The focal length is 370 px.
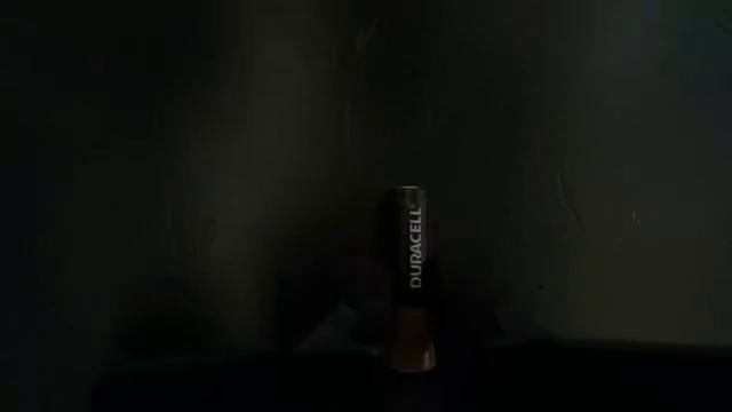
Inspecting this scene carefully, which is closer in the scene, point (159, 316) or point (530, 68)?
point (159, 316)

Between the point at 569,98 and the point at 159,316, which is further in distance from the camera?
the point at 569,98

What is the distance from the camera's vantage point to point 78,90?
0.09 metres

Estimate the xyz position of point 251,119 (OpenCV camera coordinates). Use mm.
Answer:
(-30, -22, 94)

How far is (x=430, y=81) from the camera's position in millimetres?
103

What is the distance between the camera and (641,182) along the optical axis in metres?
0.11

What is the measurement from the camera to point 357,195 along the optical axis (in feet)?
0.32

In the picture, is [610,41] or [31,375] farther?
[610,41]

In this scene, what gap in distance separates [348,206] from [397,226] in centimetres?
1.4

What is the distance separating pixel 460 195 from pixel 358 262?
1.31 inches

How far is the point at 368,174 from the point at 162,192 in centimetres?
5.0

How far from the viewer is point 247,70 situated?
0.09 metres

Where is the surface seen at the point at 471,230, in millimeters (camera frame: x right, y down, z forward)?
(28, 6, 102)

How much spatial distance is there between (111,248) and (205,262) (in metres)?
0.02

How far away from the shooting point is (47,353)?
0.08m

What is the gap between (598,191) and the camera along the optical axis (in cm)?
10.9

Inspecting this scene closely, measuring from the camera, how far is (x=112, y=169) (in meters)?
0.09
